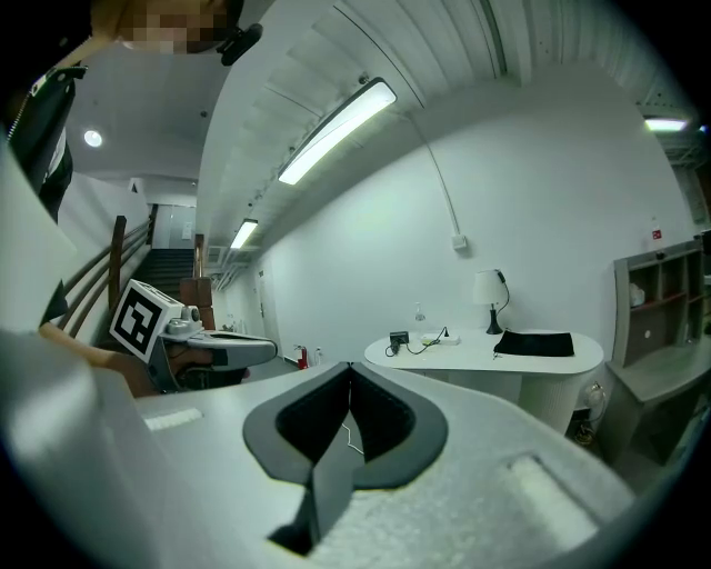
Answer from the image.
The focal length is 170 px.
Estimate depth: the spot at pixel (228, 146).
Answer:
0.94 metres
How far is the spot at pixel (384, 262) away from the spot at pixel (443, 250)?
Answer:
0.48 metres
Depth estimate for the spot at pixel (443, 250), please.
Answer:
1.06 metres
Give the depth of the spot at pixel (366, 206) relative to the camera.
Answer:
1.46 metres
Where along the depth axis is the spot at pixel (410, 312), counting from the camera?
Answer:
1.25 metres
